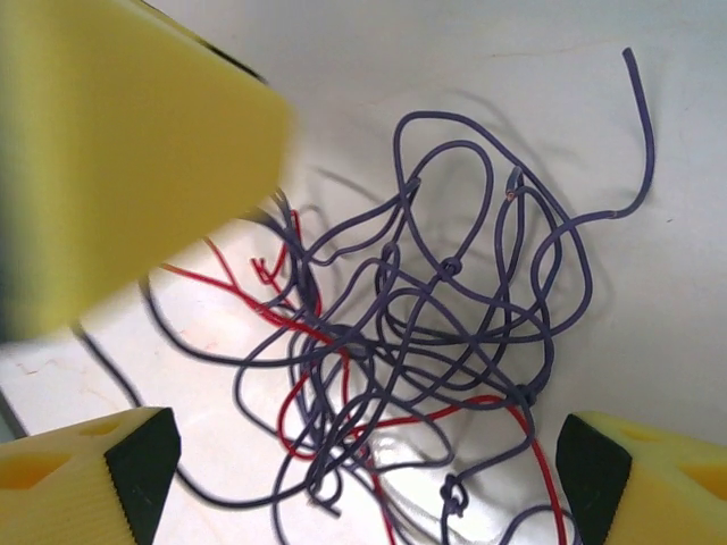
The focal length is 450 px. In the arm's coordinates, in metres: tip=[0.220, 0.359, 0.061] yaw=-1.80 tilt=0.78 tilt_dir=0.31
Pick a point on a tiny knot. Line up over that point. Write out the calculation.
Tiny knot: at (456, 504)
Going straight down, the gripper lands at: (436, 408)
Gap right in the image ≈ 0.005 m
Gap up in the image ≈ -0.027 m
Image right, in the arm's axes = (cos(yaw), sin(yaw)) = (cos(-1.80), sin(-1.80)) = (-0.227, -0.974)
Image up, in the arm's axes = (-sin(yaw), cos(yaw)) = (0.974, -0.227)
Move = gap right * image right + gap up * image up = 0.005 * (-0.227, -0.974) + (-0.027) * (0.974, -0.227) = (-0.027, 0.001) m
New position = tip + move = (0.220, 0.359) + (-0.027, 0.001) = (0.193, 0.360) m
Length of the move = sqrt((-0.027)^2 + 0.001^2) = 0.027 m
Lined up already (within 0.02 m)? 0.027 >= 0.02, so no
